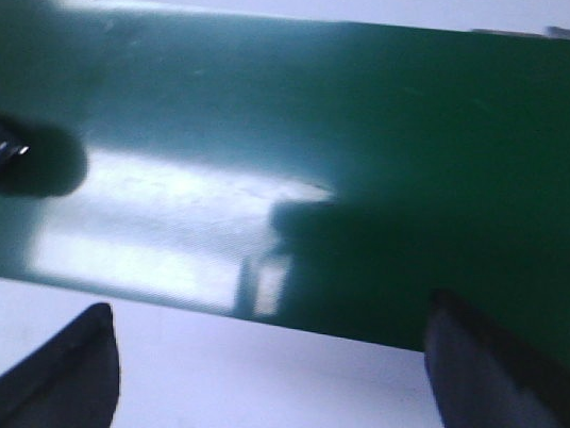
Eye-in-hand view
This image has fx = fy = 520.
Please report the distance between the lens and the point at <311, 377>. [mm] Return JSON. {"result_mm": 316}
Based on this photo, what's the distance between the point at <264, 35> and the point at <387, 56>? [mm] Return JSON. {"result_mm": 59}
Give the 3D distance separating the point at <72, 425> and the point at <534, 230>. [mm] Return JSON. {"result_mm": 212}
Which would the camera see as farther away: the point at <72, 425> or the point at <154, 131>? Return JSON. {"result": "point at <154, 131>"}
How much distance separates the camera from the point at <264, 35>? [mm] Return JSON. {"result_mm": 247}
